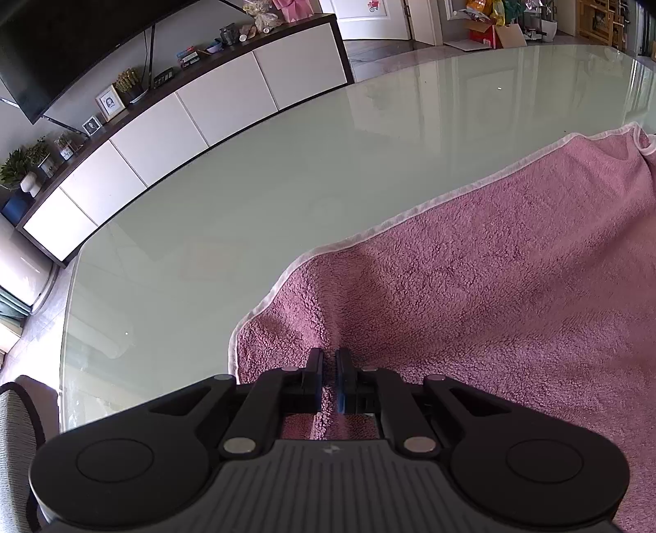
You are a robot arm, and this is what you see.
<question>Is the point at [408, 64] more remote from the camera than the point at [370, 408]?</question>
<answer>yes</answer>
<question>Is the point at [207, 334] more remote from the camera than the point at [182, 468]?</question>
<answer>yes</answer>
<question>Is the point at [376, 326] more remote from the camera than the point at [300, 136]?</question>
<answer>no</answer>
